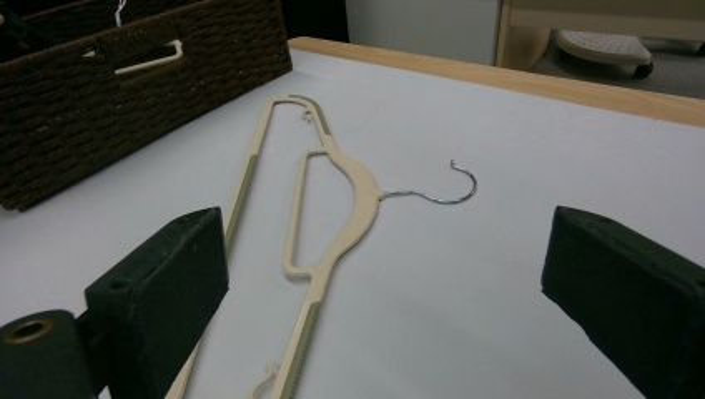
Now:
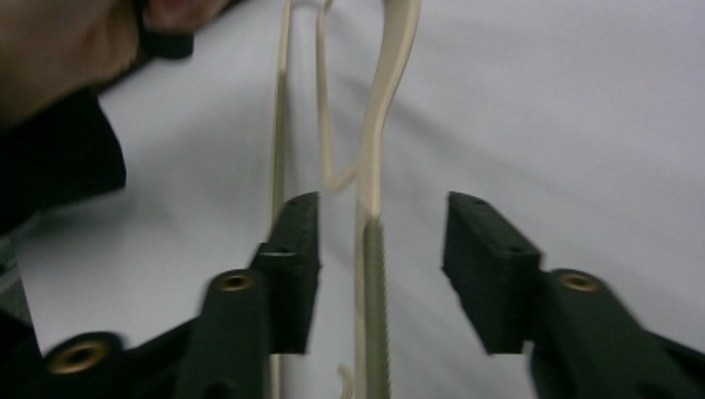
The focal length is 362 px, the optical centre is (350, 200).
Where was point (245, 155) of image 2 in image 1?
hidden
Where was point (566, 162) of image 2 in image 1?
[422, 248]
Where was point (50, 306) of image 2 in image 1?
out of view
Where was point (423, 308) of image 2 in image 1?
[313, 360]
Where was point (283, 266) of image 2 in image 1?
on the gripper
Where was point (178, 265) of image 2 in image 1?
hidden
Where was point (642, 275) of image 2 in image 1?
[462, 326]
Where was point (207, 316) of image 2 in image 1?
on the gripper
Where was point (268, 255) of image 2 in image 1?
on the gripper
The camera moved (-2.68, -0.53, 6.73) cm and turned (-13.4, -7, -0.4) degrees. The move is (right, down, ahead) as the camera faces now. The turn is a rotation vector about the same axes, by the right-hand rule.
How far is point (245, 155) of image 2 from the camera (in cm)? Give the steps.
Same point in image 1: hidden, so can't triangulate
Estimated depth ≈ 23.8 cm
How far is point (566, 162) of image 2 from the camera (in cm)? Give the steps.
Same point in image 1: (422, 248)
Lens distortion: small
Corrected for the turn = (422, 248) rotated by (13.4, 7, 0.4) degrees = (469, 164)
Shift in x = 469 - 566 = -97 px
Pixels from centre = 469 - 350 = 119 px
Depth = (focal length · move right - pixels from centre · move ahead) / shift = (362 · (-2.68) - 119 · 6.73) / (-97) = (-970.16 - 800.87) / (-97) = -1771.03 / (-97) = 18.3 cm
